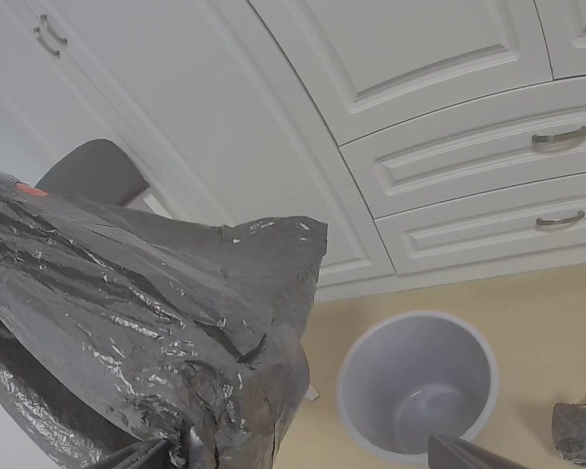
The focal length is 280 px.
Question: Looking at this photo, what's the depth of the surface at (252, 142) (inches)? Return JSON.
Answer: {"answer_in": 23.3}

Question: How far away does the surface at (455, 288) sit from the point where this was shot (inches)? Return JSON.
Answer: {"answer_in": 26.2}

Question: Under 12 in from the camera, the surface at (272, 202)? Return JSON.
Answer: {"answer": false}

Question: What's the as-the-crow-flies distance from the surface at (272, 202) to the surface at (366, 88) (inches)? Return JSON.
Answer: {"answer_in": 12.9}

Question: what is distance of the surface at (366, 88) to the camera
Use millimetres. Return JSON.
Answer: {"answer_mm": 463}

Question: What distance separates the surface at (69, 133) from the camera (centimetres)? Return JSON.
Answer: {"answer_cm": 67.4}

